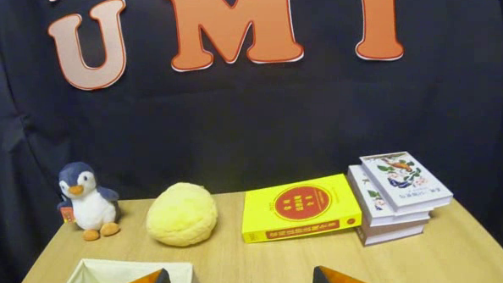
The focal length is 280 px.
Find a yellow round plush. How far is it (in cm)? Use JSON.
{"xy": [183, 214], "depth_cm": 55.9}
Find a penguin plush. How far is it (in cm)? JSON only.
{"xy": [92, 199], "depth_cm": 64.4}
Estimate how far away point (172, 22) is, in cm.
66.1
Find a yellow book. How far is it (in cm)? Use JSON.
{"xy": [303, 208], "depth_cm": 60.1}
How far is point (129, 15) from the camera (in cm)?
65.5
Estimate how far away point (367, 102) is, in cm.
73.3
